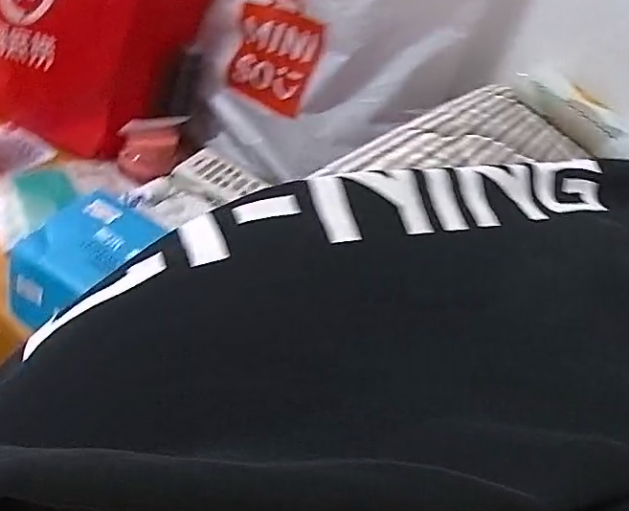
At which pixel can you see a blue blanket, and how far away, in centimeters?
not in this picture
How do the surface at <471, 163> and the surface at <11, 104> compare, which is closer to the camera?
the surface at <471, 163>
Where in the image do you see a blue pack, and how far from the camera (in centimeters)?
<79, 250>, 33 centimeters
